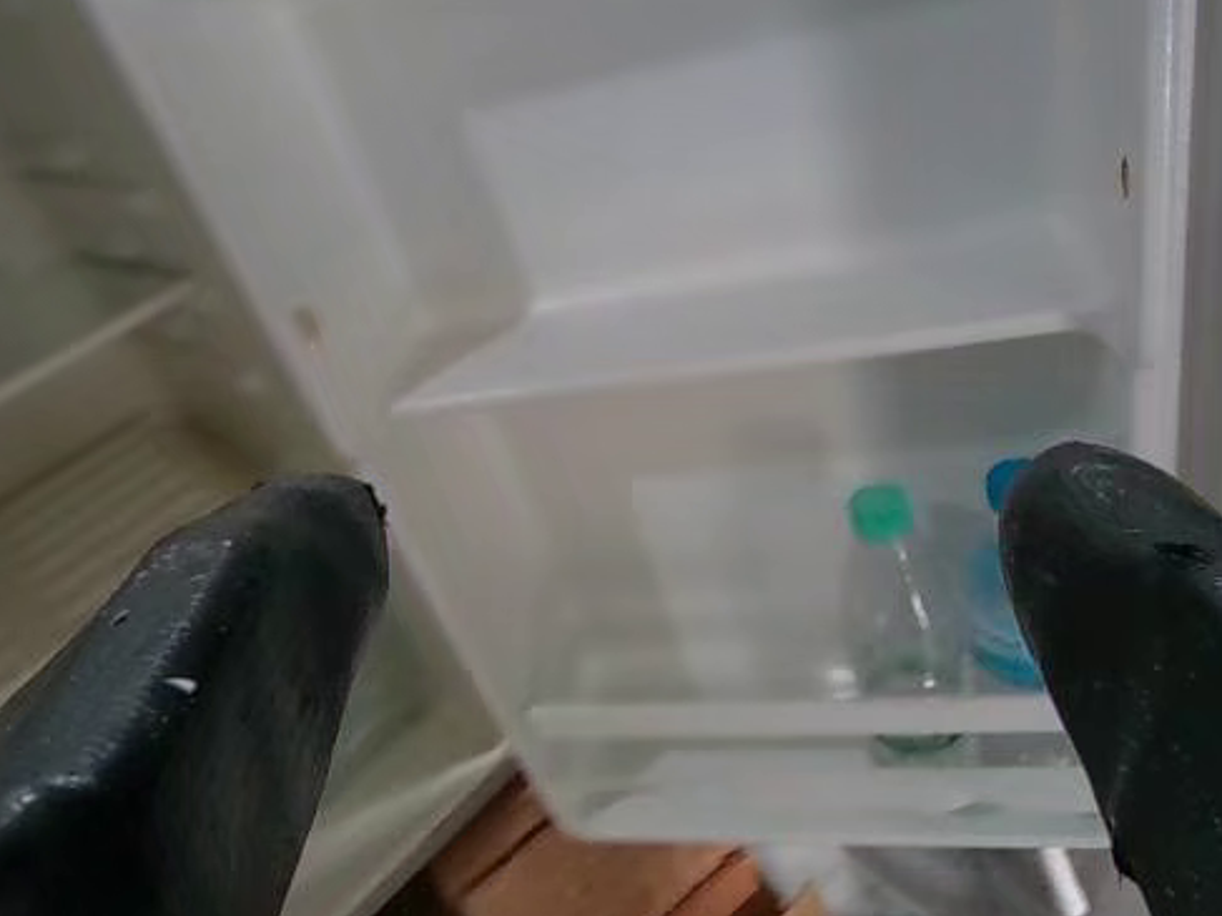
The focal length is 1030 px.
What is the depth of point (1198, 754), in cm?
7.1
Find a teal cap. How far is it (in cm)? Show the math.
Pixel: (879, 508)
Endpoints: (849, 513), (912, 513)
Size in pixels = 912 - 849 = 63 px
Actual size ~ 3.1 cm
Depth = focal length * actual size / size in pixels = 1030 * 3.1 / 63 = 50.7 cm
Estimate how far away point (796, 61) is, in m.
0.408
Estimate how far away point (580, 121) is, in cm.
44.1
